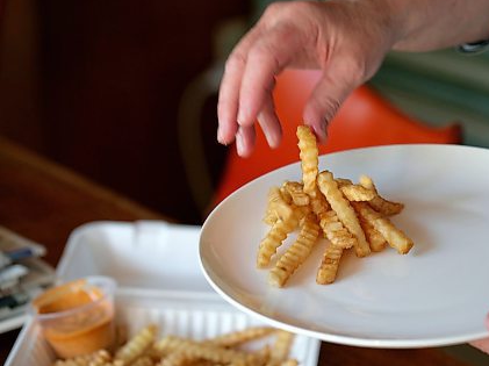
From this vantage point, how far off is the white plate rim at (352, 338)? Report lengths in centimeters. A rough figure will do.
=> 85
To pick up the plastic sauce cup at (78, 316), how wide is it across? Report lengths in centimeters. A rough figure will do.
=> 7
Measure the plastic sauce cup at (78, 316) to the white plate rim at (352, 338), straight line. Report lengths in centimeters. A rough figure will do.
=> 34
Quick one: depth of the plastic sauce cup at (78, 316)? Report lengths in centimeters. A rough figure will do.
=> 112
